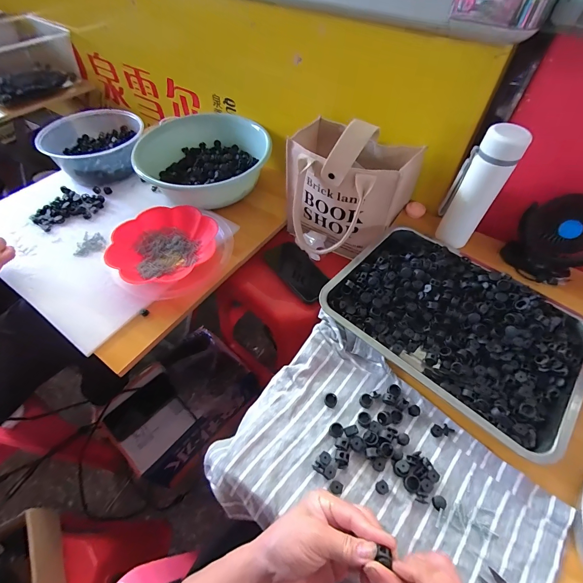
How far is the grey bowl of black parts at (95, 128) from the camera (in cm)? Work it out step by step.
Endpoints: (35, 137), (140, 136)
Physical size: about 26.4 cm
Size in pixels = sqrt((140 - 35)^2 + (137 - 136)^2) = 105 px
Focal length: about 310 px
Depth = focal length * physical size / size in pixels = 310 * 26.4 / 105 = 77.9 cm
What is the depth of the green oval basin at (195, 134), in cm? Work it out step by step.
Endpoints: (131, 154), (270, 154)
Physical size: about 32.6 cm
Size in pixels = 270 - 131 = 139 px
Depth = focal length * physical size / size in pixels = 310 * 32.6 / 139 = 72.7 cm
